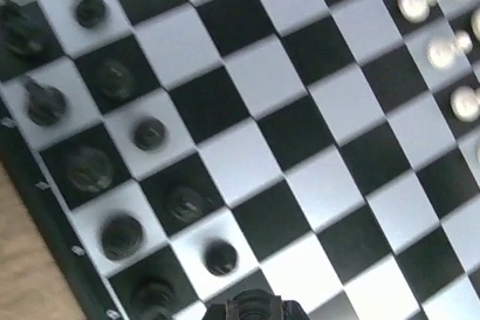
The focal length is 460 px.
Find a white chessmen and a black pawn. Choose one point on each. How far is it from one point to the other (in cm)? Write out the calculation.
White chessmen: at (444, 50), depth ≈ 24.5 cm
Black pawn: at (90, 11), depth ≈ 20.4 cm
Gap in the image plane ≈ 17.5 cm
Depth gap = 24.5 − 20.4 = 4.1 cm
Straight-line distance = √(gap in the image plane² + depth gap²) = √(17.5² + 4.1²) = 18.0 cm
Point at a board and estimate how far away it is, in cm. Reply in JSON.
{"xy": [262, 39], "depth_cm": 23.0}
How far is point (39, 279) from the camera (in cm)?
21.0
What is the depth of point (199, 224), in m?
0.214
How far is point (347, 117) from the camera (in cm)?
23.6
